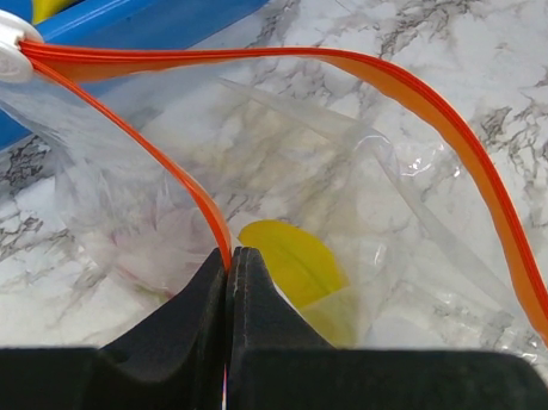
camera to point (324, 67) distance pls Maybe 17.4 in.
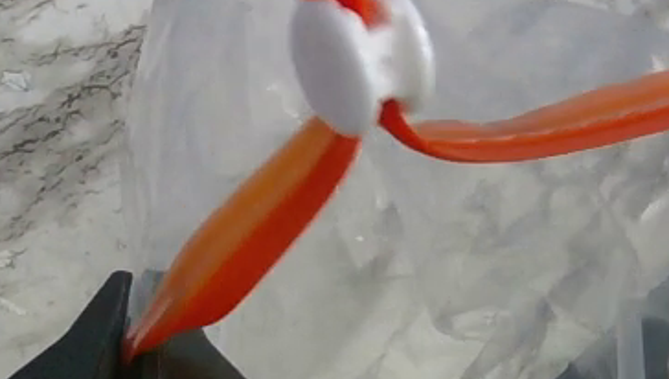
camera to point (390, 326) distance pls Maybe 16.3 in.
